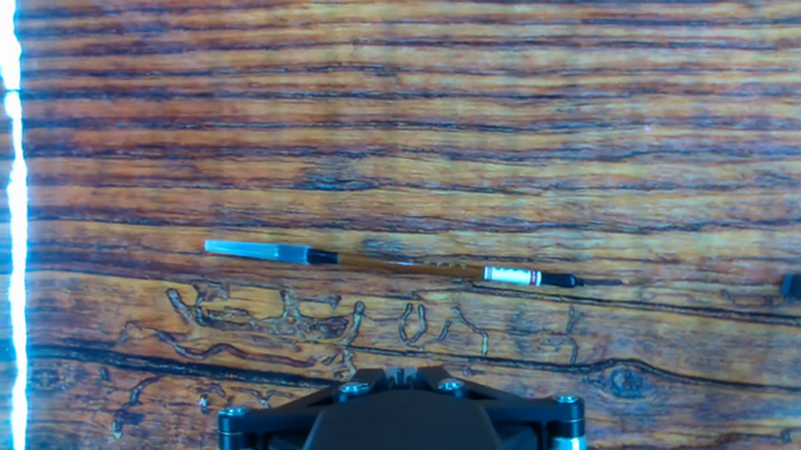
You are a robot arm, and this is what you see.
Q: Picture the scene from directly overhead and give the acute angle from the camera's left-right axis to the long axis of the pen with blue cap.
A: Roughly 6 degrees
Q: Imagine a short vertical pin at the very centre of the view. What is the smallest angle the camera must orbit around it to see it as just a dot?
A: Roughly 6 degrees
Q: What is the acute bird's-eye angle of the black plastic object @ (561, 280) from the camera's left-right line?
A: Roughly 0 degrees
